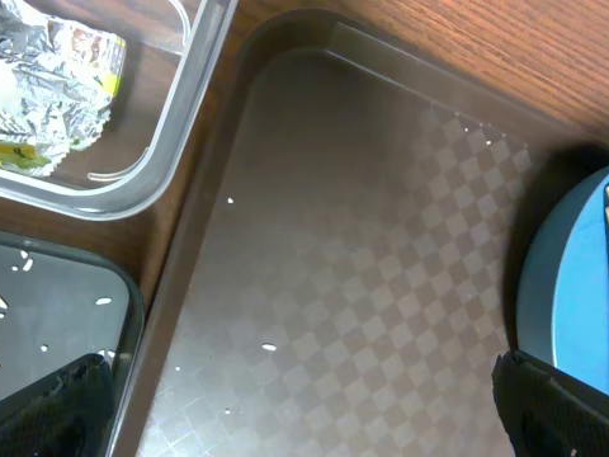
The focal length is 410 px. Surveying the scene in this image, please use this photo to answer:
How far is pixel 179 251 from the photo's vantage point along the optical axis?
194mm

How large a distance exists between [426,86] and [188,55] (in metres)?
0.134

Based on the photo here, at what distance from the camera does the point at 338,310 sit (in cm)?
22.1

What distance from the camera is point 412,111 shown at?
23.7 cm

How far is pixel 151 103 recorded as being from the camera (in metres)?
0.197

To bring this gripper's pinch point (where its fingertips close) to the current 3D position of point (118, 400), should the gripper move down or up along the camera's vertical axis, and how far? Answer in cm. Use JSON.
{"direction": "down", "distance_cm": 4.4}

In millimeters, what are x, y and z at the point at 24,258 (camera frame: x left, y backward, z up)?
(123, -178, -13)

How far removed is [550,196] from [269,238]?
187 mm

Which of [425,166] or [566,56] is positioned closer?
[425,166]

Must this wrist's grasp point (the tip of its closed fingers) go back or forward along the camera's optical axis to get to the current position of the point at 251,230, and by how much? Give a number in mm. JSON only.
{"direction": "forward", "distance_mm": 113}

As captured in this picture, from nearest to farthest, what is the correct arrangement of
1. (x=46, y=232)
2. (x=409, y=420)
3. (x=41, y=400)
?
(x=41, y=400)
(x=46, y=232)
(x=409, y=420)

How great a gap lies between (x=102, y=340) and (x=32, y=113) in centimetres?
10.1

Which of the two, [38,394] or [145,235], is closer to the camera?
[38,394]

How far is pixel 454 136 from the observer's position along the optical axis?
245mm

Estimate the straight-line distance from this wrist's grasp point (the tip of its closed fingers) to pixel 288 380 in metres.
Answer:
0.126

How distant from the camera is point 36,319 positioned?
0.179 metres

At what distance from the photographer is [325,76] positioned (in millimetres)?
222

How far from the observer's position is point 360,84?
0.747ft

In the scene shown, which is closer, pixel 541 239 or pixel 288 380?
pixel 288 380

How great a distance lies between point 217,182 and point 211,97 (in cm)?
4.2

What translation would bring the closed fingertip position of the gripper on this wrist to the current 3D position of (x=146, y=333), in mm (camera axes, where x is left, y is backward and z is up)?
(71, -95, -15)

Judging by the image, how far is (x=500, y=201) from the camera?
0.255 meters

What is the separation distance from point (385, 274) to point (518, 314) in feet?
0.272

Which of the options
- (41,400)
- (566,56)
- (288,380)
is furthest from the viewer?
(566,56)

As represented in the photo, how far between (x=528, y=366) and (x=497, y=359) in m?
0.191

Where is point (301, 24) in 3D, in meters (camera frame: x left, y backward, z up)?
(0.002, -0.213, 0.106)

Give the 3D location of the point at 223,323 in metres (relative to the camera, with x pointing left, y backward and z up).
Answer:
(0.040, -0.203, -0.047)
